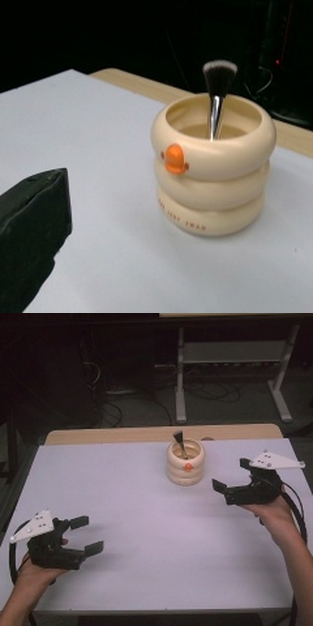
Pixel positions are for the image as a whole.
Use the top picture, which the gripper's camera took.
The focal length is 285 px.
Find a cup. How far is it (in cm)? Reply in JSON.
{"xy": [213, 171], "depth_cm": 20.5}
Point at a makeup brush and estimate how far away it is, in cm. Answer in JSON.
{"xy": [216, 96], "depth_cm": 24.9}
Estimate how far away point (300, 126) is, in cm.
166.9
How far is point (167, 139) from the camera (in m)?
0.212
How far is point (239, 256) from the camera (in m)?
0.234
